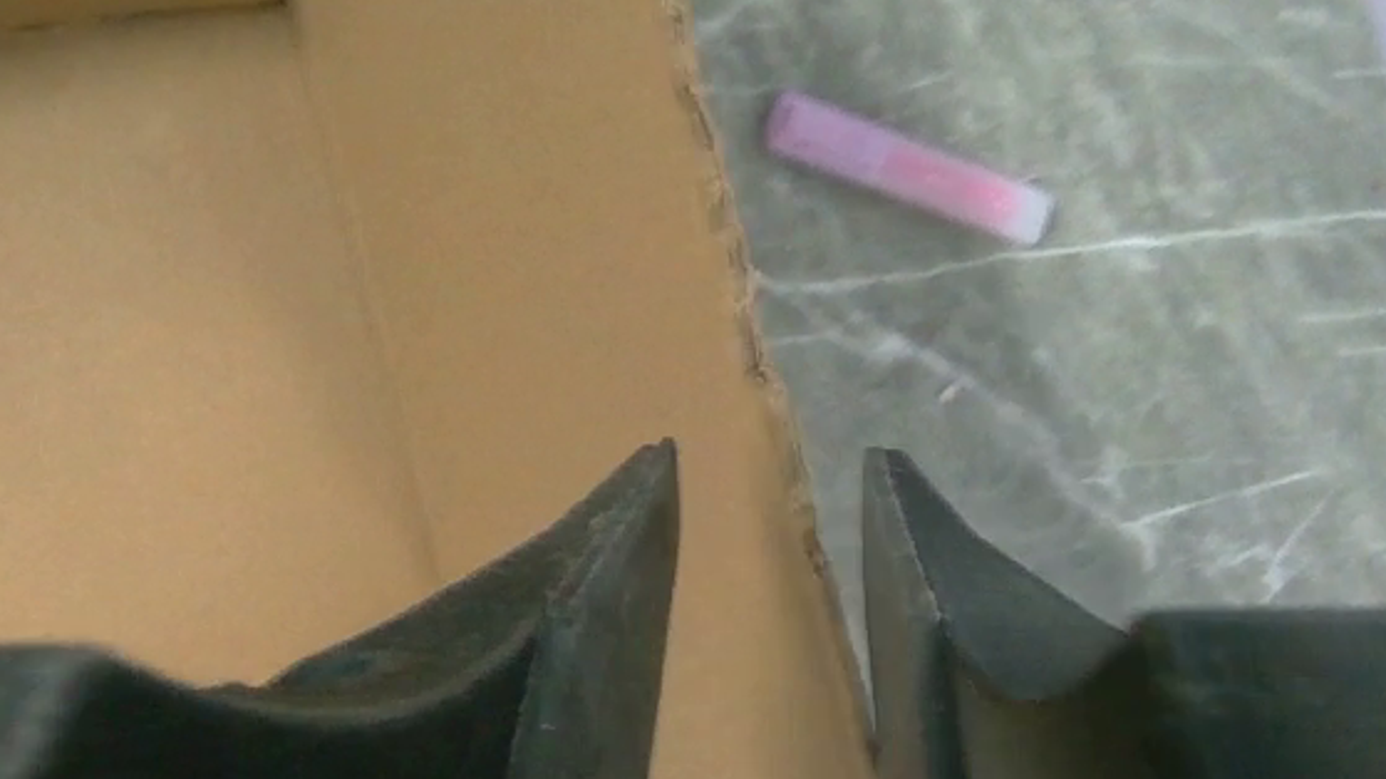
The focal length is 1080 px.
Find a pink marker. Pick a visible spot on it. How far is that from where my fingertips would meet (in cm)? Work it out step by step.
Where the fingertips would meet: pixel (771, 473), depth ≈ 14.9 cm
Pink marker: pixel (819, 132), depth ≈ 40.9 cm
Ahead = object depth − fingertip depth = 40.9 − 14.9 = 26.0 cm
Right of the fingertips ≈ 0.8 cm
Down from the fingertips ≈ -9.6 cm
Distance = √(ahead² + right² + down²) = √(26.0² + 0.8² + (-9.6)²) = 27.7 cm
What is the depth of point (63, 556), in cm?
35.4
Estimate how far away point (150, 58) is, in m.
0.361
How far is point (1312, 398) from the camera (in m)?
0.479
